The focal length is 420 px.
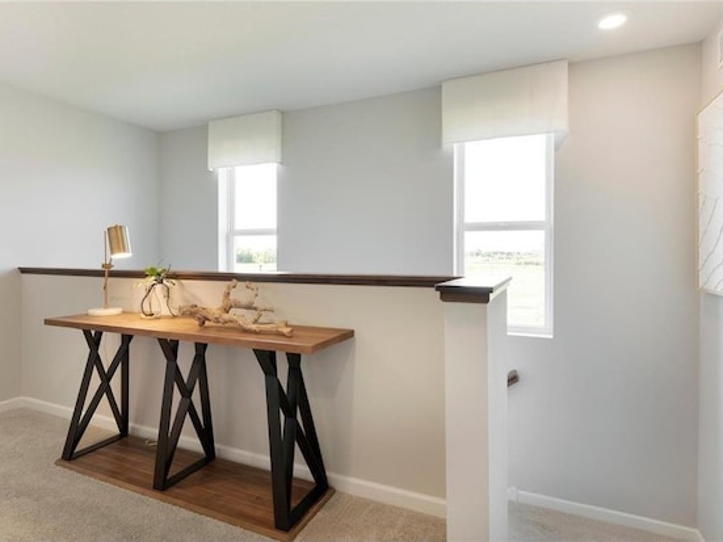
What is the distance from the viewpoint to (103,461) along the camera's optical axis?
8.04 ft

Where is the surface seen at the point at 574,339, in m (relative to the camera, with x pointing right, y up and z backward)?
(1.43, -0.46, -2.91)

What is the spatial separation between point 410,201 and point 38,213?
3103 mm

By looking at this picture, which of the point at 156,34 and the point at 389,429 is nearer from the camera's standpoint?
the point at 389,429

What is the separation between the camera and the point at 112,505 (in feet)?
6.74

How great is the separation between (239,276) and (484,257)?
1.90 meters

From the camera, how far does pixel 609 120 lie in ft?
9.32

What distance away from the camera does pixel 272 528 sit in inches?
74.3

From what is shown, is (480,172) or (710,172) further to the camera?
(480,172)

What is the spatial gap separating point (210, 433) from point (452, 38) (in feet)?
9.11

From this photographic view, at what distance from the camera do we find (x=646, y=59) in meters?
2.76

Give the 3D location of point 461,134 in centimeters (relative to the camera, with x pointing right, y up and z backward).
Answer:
(73, 101, -316)

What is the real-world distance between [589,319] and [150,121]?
4267mm

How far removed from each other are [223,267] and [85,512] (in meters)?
2.72

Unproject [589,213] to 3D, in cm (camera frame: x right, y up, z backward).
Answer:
(153, 39, -289)

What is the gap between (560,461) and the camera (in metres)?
2.91

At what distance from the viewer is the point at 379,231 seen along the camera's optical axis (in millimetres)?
3570

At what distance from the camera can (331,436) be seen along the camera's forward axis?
2.23m

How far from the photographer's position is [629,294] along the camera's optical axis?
279cm

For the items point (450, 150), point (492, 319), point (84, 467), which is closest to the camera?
point (492, 319)

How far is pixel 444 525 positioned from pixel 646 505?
165 cm

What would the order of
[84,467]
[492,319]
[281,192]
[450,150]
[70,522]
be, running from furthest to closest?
[281,192] > [450,150] > [84,467] > [70,522] > [492,319]

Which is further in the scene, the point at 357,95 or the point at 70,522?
the point at 357,95
